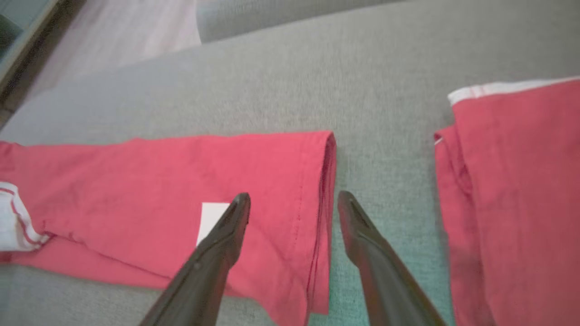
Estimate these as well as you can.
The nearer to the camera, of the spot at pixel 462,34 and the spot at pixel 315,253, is the spot at pixel 315,253.
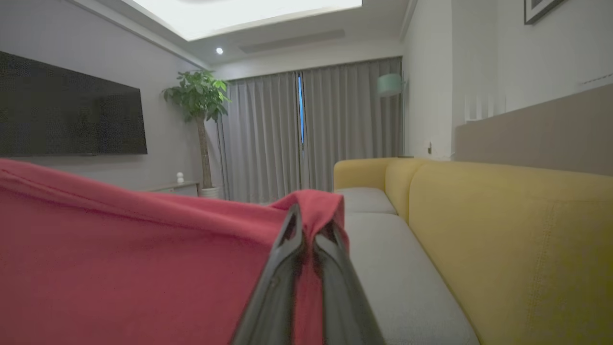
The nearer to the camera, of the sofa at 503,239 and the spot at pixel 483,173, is the sofa at 503,239.
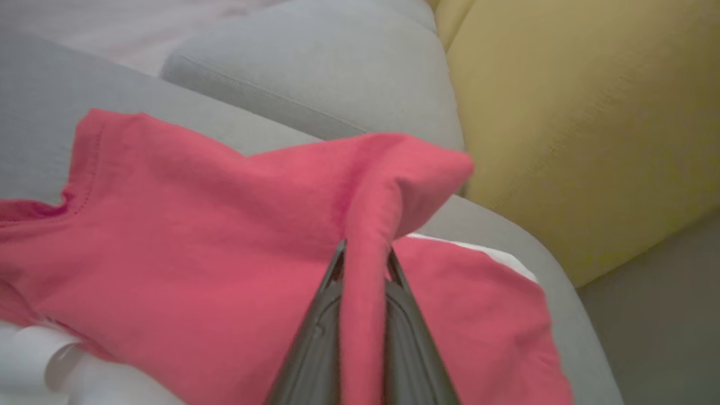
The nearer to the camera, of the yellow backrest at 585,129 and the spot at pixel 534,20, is the yellow backrest at 585,129.
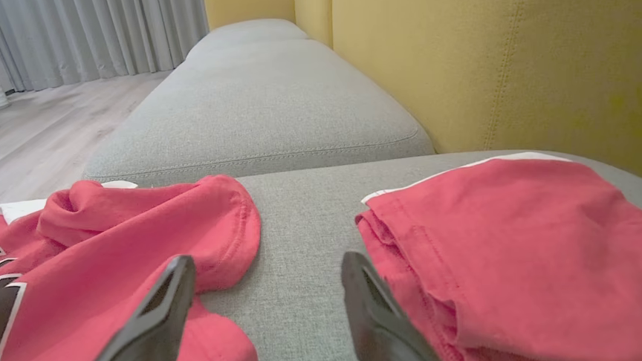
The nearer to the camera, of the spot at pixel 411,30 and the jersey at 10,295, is the jersey at 10,295.
